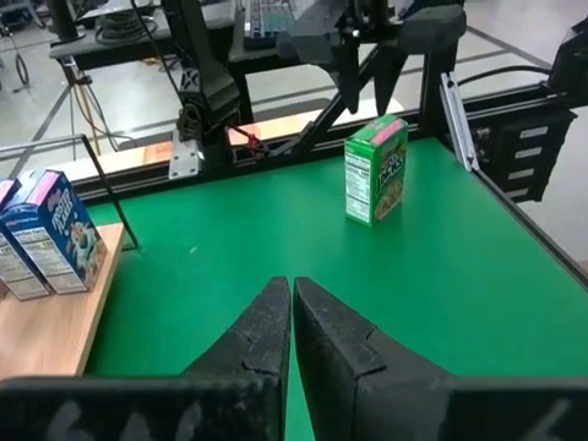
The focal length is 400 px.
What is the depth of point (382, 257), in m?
0.48
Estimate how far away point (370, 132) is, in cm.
46.7
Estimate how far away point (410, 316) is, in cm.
41.3
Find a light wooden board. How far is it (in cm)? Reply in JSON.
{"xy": [37, 332], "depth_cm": 42.0}
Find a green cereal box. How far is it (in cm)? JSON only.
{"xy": [375, 147], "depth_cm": 44.6}
